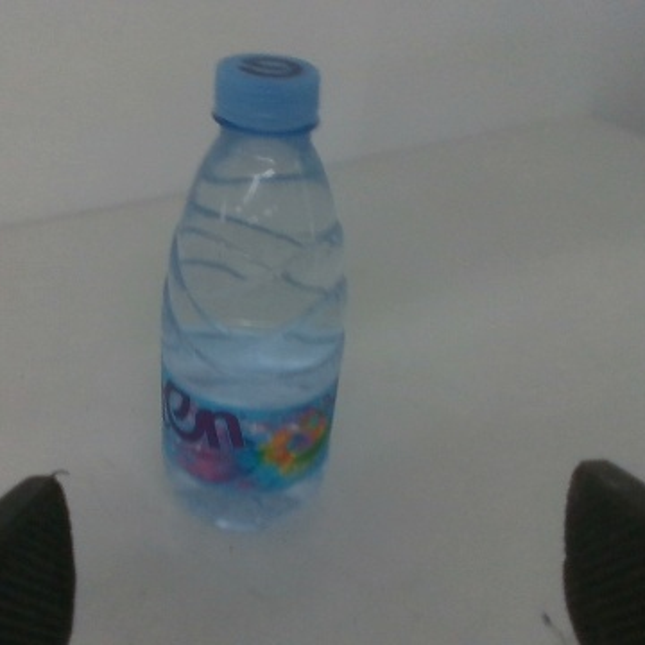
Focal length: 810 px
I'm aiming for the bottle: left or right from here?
Left
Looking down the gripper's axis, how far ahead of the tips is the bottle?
13.5cm
